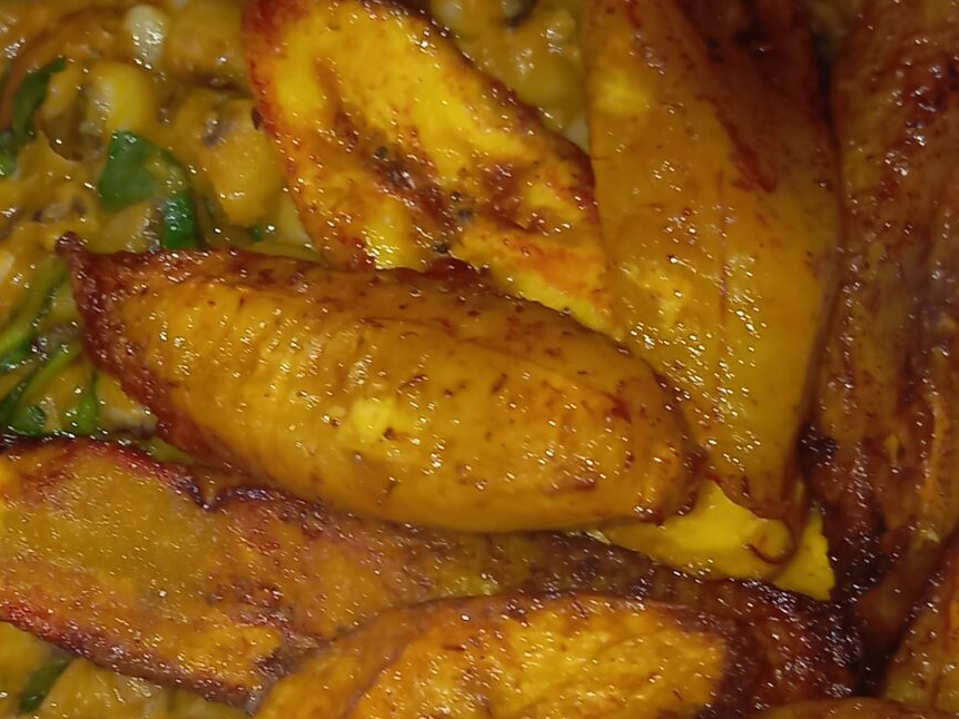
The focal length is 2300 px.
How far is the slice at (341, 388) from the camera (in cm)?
23.1
